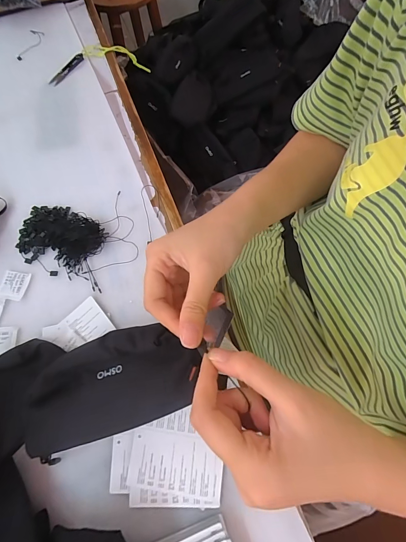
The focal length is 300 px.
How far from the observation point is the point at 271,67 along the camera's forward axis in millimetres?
735

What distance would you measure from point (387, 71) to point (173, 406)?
31.8cm

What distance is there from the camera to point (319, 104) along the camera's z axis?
281 mm

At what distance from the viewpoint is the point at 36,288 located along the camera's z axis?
1.310ft

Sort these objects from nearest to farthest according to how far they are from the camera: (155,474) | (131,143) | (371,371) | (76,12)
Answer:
(371,371)
(155,474)
(131,143)
(76,12)

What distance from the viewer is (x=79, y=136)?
46.0 centimetres

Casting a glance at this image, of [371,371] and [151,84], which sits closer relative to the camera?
[371,371]

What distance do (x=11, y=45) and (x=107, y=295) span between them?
1.892ft

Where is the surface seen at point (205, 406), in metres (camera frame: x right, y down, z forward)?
(-0.001, 0.076, 0.190)

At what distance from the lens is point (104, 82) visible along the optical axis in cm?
51.4

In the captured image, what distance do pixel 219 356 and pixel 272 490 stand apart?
0.07 metres

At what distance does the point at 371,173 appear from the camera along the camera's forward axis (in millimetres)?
216

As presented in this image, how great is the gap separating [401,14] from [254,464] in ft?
0.95

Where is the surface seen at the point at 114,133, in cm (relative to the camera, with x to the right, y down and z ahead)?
(-15.5, -24.1, 46.9)

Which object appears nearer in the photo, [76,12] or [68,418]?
[68,418]

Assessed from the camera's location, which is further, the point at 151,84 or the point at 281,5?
the point at 281,5

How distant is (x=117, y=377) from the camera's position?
0.996ft

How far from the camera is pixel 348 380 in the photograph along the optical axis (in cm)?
30.2

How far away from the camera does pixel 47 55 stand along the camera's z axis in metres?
0.53

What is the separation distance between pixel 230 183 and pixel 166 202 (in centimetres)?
25.3

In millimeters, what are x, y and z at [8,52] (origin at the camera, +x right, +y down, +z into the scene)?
(-402, -452, 512)

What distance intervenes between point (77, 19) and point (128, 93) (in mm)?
293

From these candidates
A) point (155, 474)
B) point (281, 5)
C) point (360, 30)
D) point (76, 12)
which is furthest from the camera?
point (281, 5)
